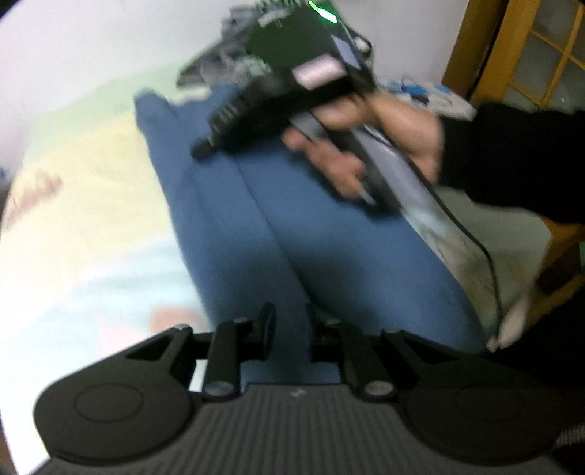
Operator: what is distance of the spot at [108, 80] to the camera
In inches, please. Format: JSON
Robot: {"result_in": 17.7}
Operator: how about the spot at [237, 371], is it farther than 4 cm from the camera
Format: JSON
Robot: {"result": true}
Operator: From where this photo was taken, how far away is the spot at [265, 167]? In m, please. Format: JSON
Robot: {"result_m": 0.263}
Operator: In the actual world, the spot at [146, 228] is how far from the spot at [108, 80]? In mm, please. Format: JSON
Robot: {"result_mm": 538}
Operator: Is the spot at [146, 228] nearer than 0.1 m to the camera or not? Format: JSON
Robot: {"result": false}
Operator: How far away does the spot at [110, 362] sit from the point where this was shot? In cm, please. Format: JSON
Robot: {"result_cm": 6.0}
